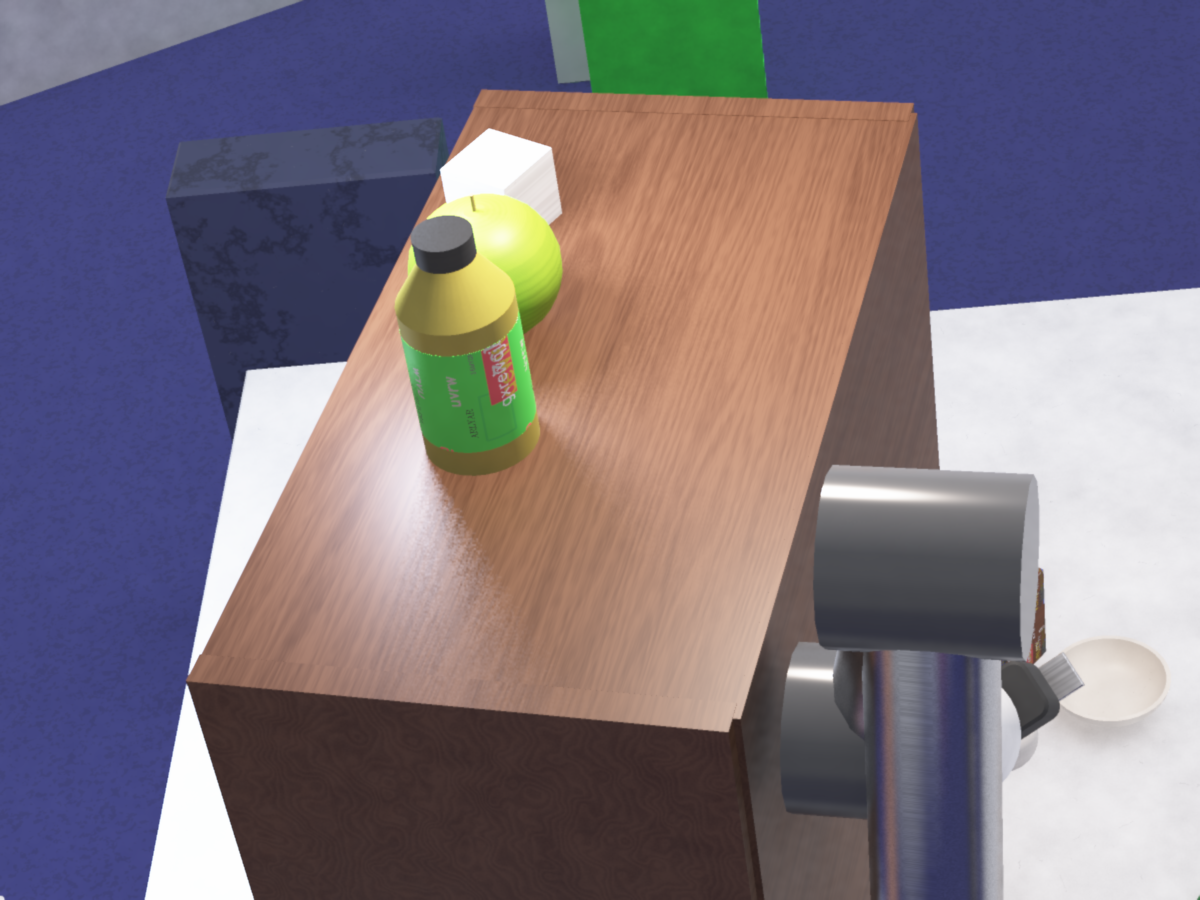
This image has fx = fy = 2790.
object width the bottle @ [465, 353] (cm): 6
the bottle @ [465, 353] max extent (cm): 13
